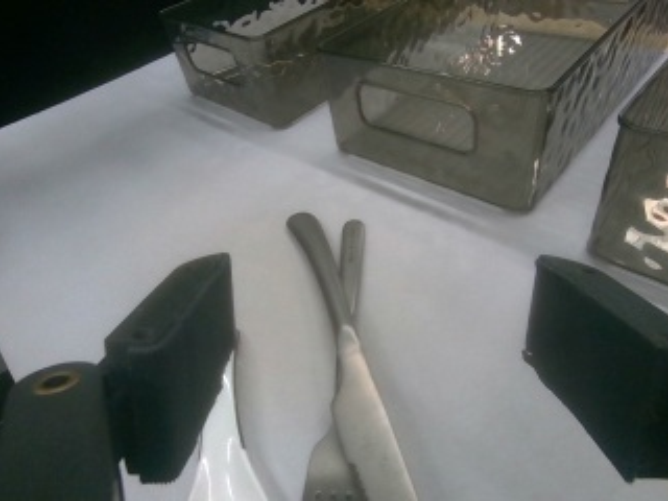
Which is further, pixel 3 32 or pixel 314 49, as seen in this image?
pixel 3 32

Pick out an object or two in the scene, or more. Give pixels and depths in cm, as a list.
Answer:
- crossed knife (353, 385): 18.9 cm

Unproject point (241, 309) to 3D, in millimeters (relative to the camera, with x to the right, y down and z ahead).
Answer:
(-50, 32, 246)

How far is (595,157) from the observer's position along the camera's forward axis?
288 millimetres

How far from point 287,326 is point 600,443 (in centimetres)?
17.1

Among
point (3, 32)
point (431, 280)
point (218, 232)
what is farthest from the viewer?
point (3, 32)

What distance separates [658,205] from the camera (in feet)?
0.620

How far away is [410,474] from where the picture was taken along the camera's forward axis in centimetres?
17.4

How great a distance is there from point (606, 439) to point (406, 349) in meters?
0.137

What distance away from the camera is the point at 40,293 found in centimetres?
28.3

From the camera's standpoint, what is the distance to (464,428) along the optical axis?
0.182m

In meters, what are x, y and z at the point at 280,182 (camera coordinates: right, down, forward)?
(-0.038, -0.049, 0.326)

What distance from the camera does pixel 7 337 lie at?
0.852 feet

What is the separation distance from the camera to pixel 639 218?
7.81 inches

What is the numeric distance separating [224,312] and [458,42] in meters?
0.399

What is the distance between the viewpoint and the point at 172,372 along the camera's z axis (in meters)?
0.068

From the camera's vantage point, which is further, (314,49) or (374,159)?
(314,49)
